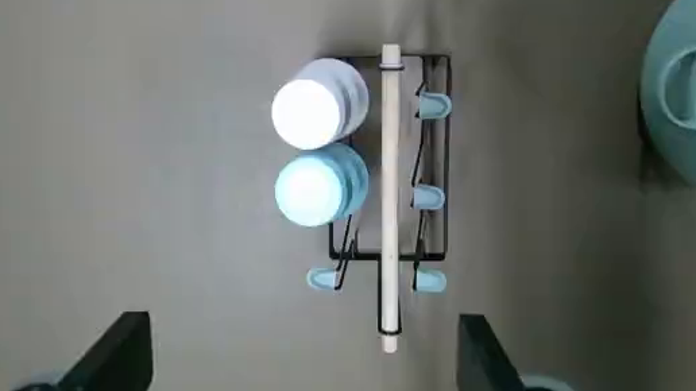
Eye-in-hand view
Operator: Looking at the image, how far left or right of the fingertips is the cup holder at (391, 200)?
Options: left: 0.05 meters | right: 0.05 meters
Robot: right: 0.05 meters
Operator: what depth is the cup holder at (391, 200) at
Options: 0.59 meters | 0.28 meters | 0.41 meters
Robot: 0.41 meters
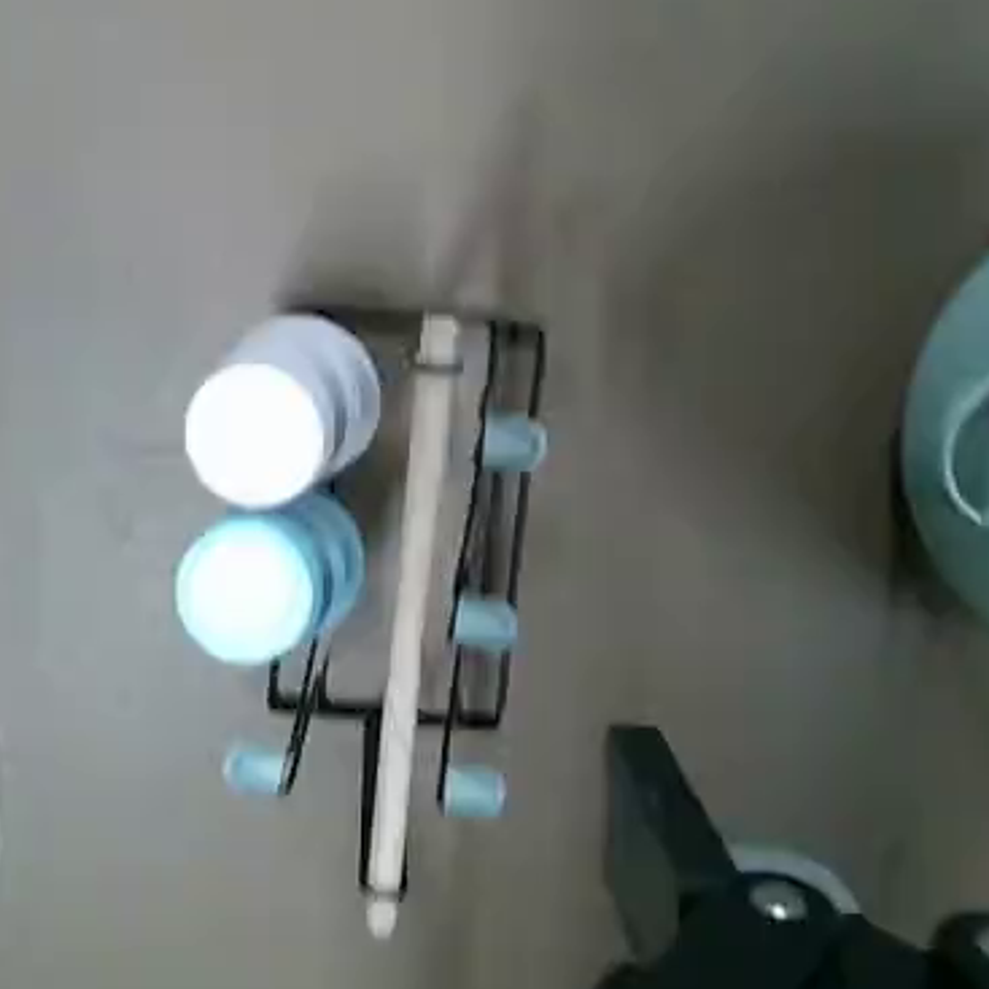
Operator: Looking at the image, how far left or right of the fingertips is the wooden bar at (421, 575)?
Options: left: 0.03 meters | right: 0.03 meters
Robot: right: 0.03 meters
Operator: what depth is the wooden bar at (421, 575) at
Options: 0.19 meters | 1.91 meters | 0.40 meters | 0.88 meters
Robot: 0.40 meters
